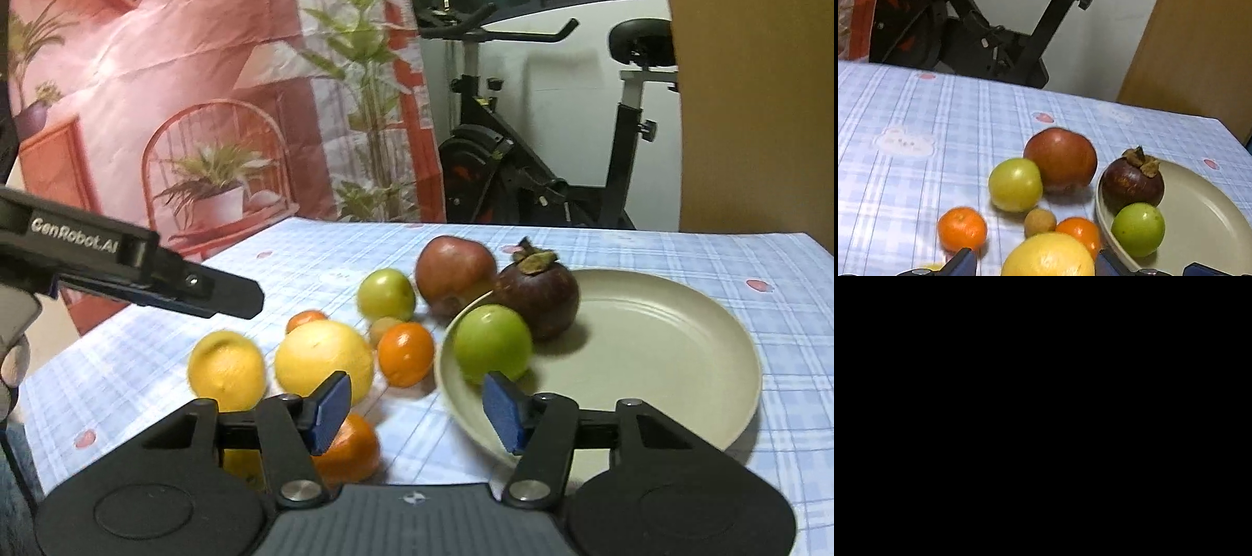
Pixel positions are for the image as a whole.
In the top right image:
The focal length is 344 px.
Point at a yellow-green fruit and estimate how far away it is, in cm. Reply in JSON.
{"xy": [1015, 184], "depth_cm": 28.0}
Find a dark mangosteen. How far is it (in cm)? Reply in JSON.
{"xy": [1133, 181], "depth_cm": 30.6}
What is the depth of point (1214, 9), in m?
0.562
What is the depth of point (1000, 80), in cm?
116.3
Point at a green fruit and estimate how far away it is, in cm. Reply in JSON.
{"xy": [1138, 229], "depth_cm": 27.2}
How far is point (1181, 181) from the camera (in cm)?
39.4
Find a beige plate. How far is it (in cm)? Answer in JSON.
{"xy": [1214, 232], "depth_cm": 34.7}
